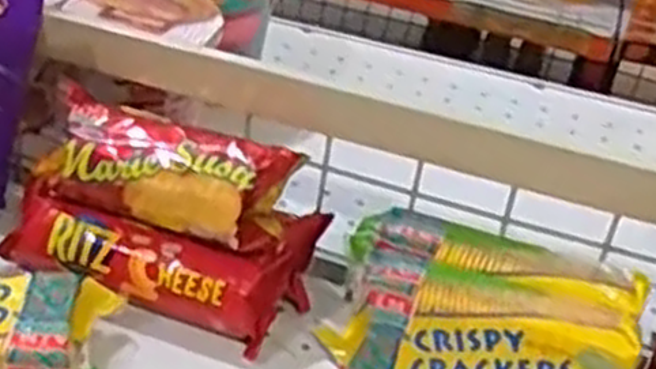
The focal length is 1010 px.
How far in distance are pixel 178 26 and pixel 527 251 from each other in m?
0.273

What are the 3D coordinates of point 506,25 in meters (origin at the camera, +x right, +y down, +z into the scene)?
(0.306, -0.275, 1.772)

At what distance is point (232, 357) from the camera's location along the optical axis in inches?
22.78

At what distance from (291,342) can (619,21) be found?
1.269 meters

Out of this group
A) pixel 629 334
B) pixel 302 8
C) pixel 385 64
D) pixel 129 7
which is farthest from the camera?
pixel 302 8

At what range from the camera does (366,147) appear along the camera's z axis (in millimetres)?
611

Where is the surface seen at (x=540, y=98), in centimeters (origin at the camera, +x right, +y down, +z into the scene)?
(17.4, -7.1, 85.3)

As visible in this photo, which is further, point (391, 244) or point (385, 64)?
point (385, 64)

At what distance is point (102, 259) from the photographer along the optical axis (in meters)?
0.583

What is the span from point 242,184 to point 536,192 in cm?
16.6

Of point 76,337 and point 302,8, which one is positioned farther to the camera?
point 302,8

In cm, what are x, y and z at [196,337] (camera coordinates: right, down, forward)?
(-7.5, 8.7, 57.9)

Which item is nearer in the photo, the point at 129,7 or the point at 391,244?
the point at 391,244

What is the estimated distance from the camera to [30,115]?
0.713m

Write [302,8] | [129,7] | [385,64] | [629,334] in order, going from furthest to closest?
[302,8]
[385,64]
[129,7]
[629,334]

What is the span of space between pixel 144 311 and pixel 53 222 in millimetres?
77

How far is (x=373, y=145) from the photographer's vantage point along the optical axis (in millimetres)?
610

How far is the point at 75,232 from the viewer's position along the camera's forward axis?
58.5cm

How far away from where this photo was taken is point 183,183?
1.844 ft

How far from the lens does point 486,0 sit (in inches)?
69.35

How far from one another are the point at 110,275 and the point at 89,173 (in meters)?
0.061

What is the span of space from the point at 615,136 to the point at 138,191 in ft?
1.324

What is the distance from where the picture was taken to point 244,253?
0.571m
